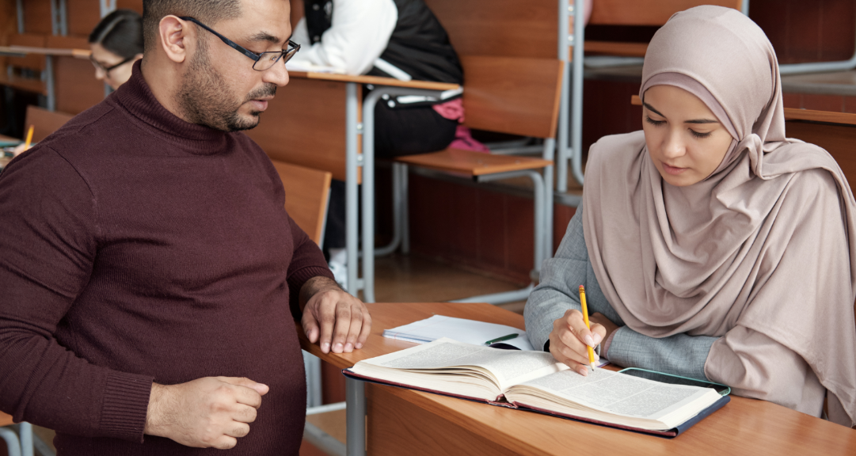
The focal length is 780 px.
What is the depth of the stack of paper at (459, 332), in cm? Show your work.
Opposite edges: (384, 330), (528, 340)
Actual span parallel to the image plane ≈ 25.5 cm
Span in pixels = √((528 - 384)² + (340 - 330)²) = 144 px
Depth = focal length × actual span / span in pixels = 780 × 25.5 / 144 = 138.1 cm
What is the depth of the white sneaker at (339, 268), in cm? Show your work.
Opposite edges: (343, 247), (344, 289)
Actual span parallel to the image plane ≈ 15.0 cm
Span in pixels = √((344 - 343)² + (289 - 247)²) = 42 px
Depth = focal length × actual span / span in pixels = 780 × 15.0 / 42 = 278.6 cm
